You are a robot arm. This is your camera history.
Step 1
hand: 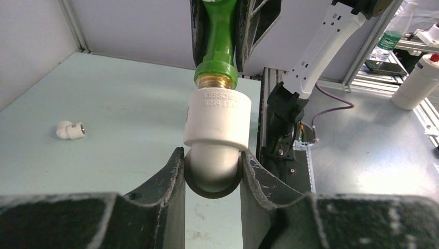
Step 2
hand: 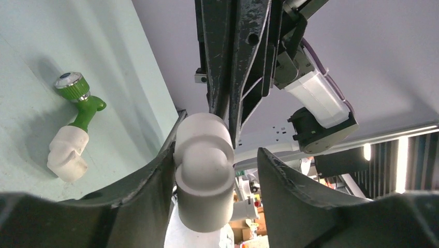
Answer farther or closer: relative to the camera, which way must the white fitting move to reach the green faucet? Farther.
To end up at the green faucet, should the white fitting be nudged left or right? Left.
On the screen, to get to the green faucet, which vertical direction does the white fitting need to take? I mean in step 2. Up.
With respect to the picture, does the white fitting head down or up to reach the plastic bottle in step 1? Up.
